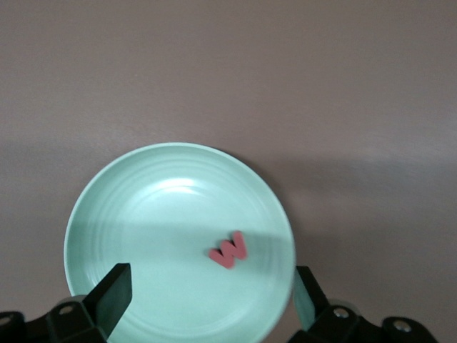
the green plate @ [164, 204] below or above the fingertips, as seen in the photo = above
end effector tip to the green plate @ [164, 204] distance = 11.1cm
